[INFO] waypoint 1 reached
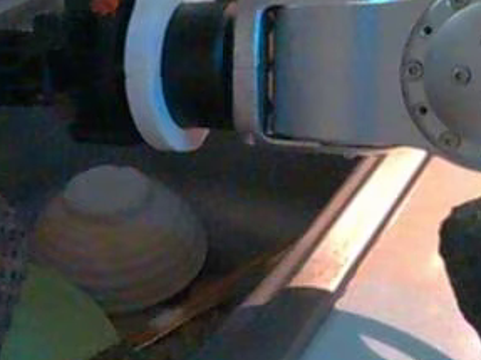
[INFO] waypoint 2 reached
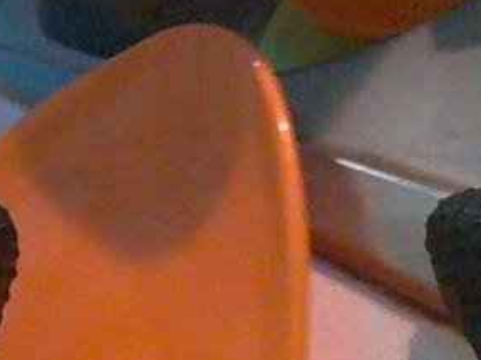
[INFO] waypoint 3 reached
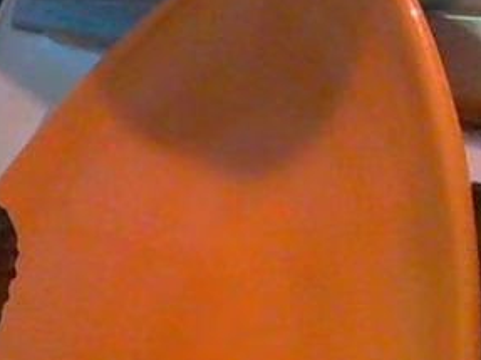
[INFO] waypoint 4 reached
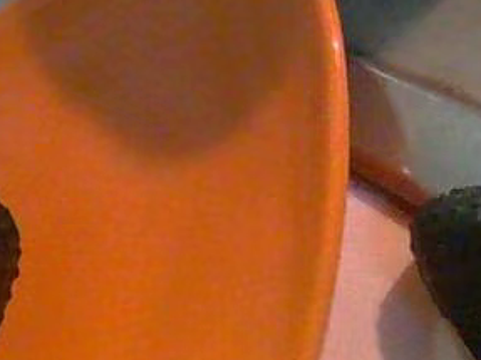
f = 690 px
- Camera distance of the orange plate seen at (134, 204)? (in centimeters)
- 14.3 centimetres
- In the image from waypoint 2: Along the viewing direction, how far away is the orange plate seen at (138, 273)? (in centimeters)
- 16.5 centimetres
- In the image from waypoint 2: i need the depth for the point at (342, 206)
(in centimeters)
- 14.7 centimetres
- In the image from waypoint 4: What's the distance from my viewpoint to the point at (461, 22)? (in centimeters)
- 13.7 centimetres
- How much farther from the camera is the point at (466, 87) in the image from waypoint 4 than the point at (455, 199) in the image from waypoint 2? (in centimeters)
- 3.3 centimetres
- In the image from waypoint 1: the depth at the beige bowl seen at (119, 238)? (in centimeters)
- 52.6 centimetres
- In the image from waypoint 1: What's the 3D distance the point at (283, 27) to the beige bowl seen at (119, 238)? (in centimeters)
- 33.6 centimetres
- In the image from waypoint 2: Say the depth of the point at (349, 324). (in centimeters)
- 13.3 centimetres
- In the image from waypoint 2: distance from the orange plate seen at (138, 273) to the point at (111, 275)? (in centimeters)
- 1.2 centimetres
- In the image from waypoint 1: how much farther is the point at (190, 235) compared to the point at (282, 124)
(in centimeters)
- 33.5 centimetres
